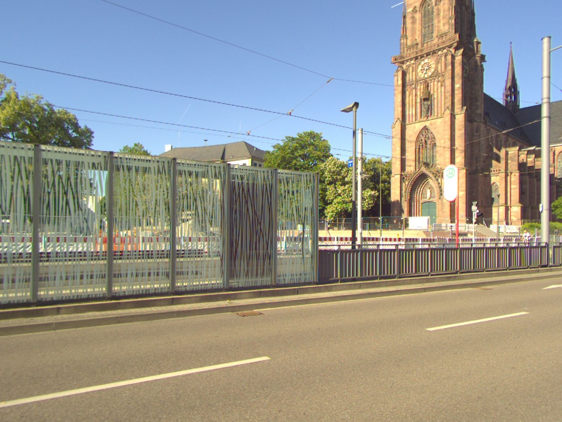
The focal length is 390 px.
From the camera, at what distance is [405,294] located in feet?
32.2

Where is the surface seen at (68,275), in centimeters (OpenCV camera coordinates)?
(-385, 112, 691)

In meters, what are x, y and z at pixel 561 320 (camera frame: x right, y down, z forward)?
(4.83, 1.82, 6.92)

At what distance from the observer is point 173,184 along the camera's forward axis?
25.6 feet

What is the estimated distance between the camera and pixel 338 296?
30.6 feet

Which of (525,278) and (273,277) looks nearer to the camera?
(273,277)

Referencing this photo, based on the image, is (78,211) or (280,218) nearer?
(78,211)

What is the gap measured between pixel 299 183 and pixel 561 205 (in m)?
71.5

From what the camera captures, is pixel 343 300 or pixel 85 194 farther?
pixel 343 300

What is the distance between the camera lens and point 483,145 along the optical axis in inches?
2934

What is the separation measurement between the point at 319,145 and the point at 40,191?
65076 mm

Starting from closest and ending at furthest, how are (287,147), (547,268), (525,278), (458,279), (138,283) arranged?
(138,283) → (458,279) → (525,278) → (547,268) → (287,147)

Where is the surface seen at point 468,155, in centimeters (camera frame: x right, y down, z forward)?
(3367, -953, 7274)

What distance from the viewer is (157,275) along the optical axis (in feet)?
25.1

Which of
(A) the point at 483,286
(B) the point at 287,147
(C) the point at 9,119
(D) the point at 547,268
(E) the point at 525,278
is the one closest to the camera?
(A) the point at 483,286

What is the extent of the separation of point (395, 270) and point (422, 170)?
214ft

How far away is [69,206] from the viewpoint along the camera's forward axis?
6837 millimetres

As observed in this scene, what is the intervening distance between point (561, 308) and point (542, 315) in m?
1.03

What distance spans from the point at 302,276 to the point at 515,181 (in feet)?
240

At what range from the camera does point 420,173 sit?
237 ft

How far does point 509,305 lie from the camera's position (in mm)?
8217

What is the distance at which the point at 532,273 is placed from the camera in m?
14.2

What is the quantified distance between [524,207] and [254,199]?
7895 centimetres
